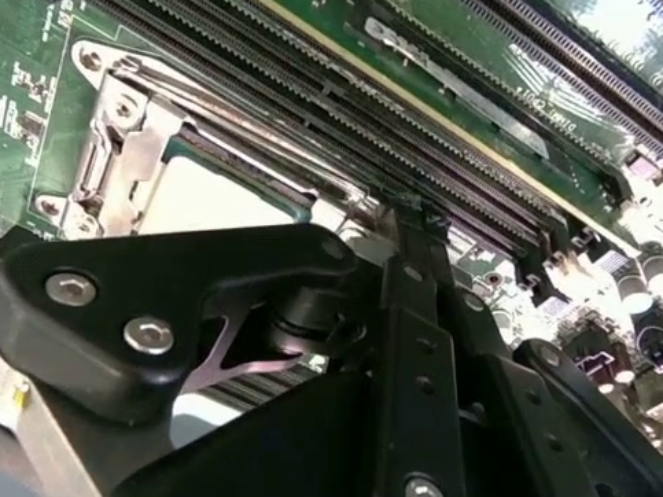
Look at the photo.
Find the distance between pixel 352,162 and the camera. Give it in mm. I'd estimate 146 millimeters.
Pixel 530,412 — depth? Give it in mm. Somewhere near 82 millimeters.
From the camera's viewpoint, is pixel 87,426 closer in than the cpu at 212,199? Yes.
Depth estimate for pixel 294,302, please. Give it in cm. The camera is 10.7 centimeters from pixel 294,302.
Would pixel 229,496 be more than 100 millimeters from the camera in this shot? No.
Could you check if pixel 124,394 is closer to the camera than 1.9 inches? No.
